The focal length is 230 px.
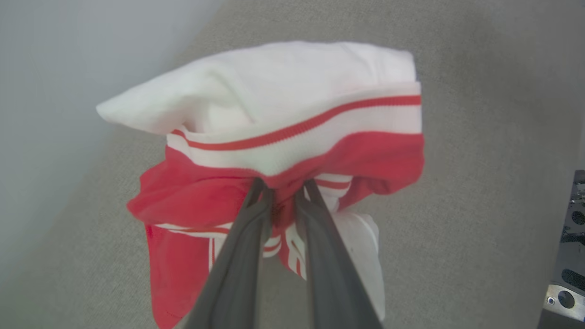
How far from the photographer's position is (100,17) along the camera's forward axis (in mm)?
347

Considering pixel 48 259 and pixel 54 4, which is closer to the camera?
pixel 48 259

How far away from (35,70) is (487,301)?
0.622m

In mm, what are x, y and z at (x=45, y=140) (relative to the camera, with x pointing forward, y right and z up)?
(361, -412, 39)

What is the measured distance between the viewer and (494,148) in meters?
0.235

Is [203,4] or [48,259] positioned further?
[203,4]

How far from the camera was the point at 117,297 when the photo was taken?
0.229 metres

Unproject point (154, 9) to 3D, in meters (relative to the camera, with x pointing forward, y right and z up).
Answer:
(0.415, -0.264, 0.295)

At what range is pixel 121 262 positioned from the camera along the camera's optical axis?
0.788ft

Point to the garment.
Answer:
(294, 105)

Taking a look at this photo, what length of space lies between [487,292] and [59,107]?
621 mm

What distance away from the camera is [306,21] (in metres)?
0.304

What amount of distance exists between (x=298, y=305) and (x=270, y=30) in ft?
1.071

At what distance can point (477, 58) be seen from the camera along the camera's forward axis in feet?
0.869

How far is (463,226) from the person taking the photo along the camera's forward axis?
0.716 feet

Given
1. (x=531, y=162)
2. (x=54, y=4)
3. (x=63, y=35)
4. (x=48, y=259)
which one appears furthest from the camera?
(x=63, y=35)

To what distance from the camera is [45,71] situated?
1.049 feet

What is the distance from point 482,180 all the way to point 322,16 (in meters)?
0.276
